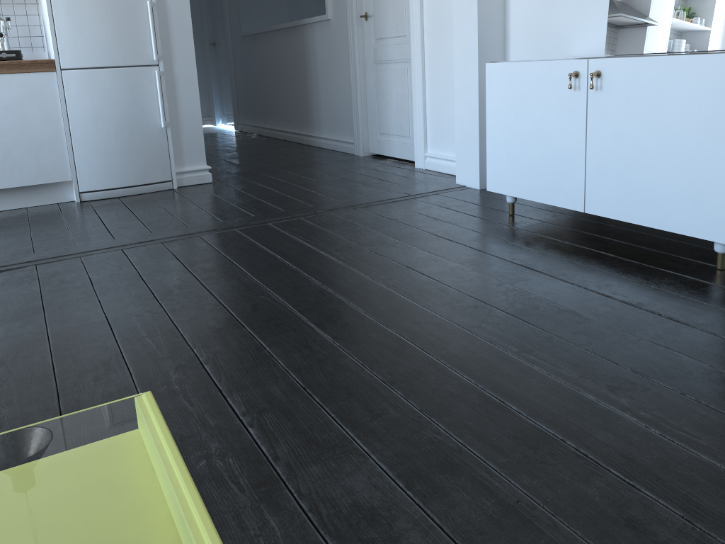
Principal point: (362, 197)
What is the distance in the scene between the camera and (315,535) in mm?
1028

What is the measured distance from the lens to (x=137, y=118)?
13.1ft

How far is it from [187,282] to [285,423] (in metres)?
1.08

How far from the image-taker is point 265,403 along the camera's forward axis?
144 cm

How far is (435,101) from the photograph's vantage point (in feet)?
13.9

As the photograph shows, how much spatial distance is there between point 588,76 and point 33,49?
3.66 m

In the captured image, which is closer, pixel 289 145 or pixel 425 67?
pixel 425 67

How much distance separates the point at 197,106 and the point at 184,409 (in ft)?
10.2

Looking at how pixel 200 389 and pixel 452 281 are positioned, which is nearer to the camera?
pixel 200 389

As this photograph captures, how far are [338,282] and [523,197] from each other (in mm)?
1069

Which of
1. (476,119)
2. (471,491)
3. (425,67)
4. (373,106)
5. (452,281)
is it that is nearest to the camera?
(471,491)

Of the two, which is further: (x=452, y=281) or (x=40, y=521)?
(x=40, y=521)

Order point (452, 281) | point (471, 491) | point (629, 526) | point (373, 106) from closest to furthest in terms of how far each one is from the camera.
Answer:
point (629, 526) < point (471, 491) < point (452, 281) < point (373, 106)

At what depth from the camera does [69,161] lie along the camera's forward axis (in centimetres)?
387

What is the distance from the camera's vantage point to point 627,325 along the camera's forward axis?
1.76 meters

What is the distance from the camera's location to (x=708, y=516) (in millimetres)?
1027

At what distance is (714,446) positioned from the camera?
120 centimetres

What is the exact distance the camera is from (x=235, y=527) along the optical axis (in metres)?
1.06

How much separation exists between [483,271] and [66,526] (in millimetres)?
8324

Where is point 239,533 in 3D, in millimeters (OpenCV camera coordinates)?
(-206, 561, 1043)

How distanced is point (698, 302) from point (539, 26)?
191 cm

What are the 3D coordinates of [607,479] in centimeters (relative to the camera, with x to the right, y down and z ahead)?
(44, 51, 113)

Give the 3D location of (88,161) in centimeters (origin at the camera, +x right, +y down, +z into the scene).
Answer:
(-171, -23, 389)
